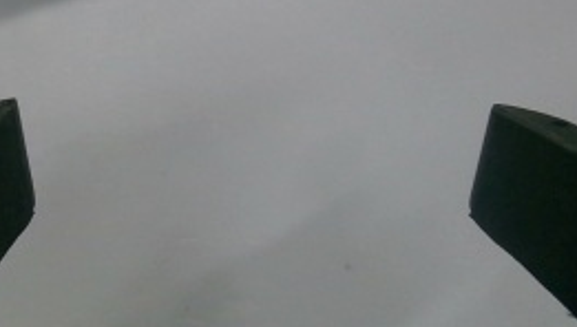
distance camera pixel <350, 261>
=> 16.0 centimeters.
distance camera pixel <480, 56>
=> 22.7 centimeters.
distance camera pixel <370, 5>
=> 23.8 centimeters.
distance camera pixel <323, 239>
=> 16.3 centimeters.
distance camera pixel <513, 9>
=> 25.1 centimeters.
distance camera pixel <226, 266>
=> 15.2 centimeters.
